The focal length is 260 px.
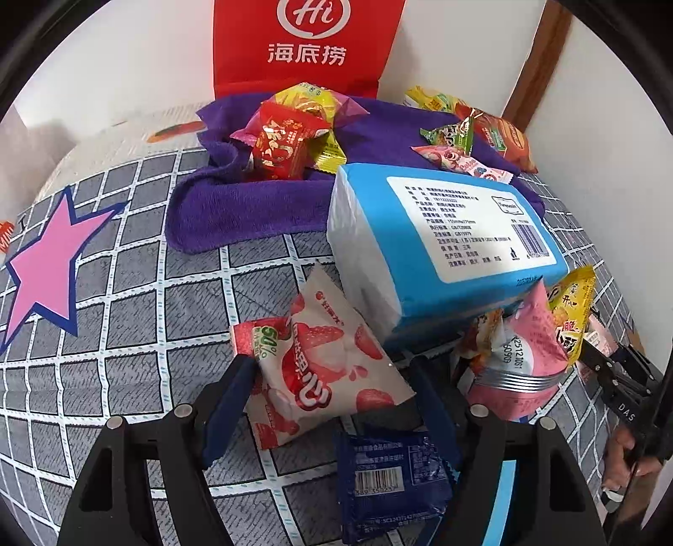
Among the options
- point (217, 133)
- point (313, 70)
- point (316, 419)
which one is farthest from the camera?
point (313, 70)

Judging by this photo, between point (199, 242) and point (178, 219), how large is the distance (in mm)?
20

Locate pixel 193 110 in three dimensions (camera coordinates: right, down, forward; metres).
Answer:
(-0.206, -0.270, 0.273)

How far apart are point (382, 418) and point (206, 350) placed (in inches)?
3.70

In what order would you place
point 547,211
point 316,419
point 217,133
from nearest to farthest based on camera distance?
point 316,419, point 217,133, point 547,211

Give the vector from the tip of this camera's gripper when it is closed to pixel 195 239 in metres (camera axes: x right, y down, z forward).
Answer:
(-0.082, -0.067, 0.009)

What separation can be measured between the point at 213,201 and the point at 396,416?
15.2 centimetres

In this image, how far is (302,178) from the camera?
0.18 meters

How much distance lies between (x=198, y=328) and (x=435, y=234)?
0.12 m

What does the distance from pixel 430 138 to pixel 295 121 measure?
21.0cm

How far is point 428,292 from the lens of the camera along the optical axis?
9.1 centimetres

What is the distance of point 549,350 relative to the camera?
89 millimetres

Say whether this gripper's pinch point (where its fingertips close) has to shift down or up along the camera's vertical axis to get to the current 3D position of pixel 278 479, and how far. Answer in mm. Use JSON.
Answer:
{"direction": "down", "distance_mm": 50}

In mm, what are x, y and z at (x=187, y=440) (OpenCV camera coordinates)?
(-42, 44, 58)

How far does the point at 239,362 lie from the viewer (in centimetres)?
10.1

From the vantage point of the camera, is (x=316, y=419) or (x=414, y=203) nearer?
(x=316, y=419)

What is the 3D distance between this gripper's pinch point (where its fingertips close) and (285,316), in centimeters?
3.3

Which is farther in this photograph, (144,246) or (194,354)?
(144,246)

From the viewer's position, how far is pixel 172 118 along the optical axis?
25.5 cm

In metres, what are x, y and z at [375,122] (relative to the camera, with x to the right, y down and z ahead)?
(0.056, -0.217, 0.275)

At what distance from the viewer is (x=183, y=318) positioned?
0.406ft

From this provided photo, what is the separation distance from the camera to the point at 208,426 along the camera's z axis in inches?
2.58

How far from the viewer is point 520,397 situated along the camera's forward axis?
0.09 m

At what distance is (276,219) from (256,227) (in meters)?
0.01

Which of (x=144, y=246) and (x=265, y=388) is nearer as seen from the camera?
(x=265, y=388)

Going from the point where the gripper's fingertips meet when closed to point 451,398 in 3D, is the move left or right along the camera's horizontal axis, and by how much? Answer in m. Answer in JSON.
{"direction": "right", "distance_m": 0.043}

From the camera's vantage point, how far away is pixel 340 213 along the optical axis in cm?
13.2
